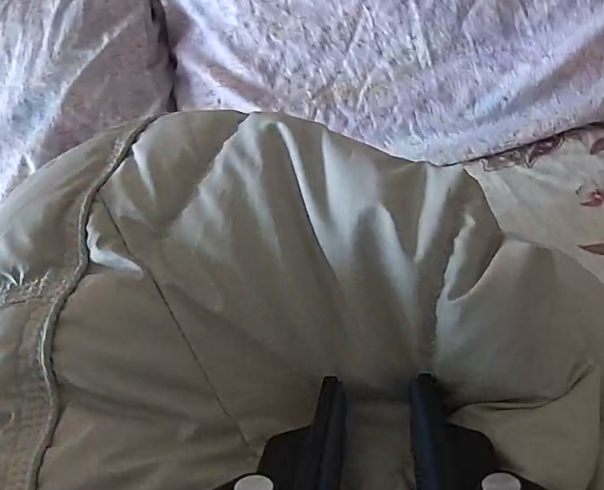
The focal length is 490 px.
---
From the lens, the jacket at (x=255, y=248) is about 4.9 inches away.
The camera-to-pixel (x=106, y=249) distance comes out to 5.1 inches.
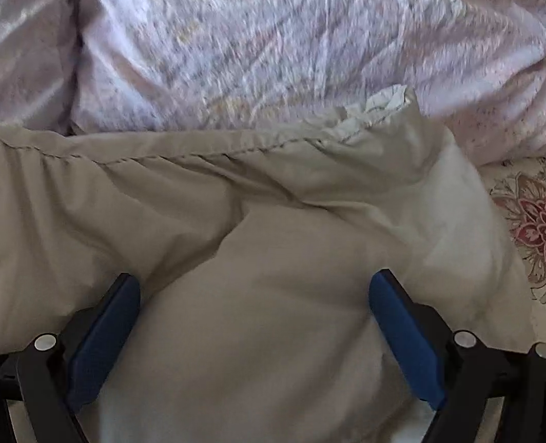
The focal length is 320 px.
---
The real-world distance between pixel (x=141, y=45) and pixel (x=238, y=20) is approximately 3.1 inches.
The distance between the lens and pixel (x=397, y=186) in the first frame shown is 4.6 inches.
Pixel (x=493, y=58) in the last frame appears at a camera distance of 7.9 inches.
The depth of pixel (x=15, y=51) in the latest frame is 7.1 inches.
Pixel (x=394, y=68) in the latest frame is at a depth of 8.1 inches.
